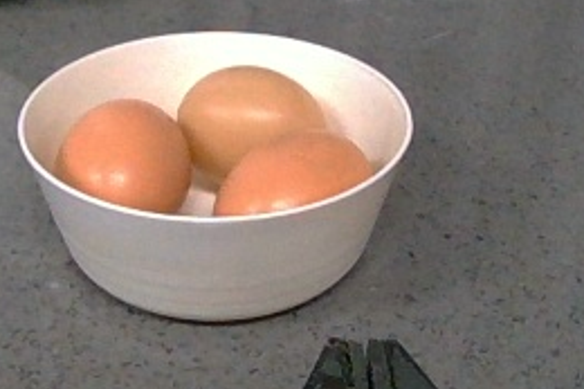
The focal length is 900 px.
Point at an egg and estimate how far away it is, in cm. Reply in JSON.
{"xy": [124, 151], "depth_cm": 26.8}
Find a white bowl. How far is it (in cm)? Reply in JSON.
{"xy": [201, 266], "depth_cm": 23.8}
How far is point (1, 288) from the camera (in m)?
0.275
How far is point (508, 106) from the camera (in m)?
0.389
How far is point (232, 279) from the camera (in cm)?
24.3
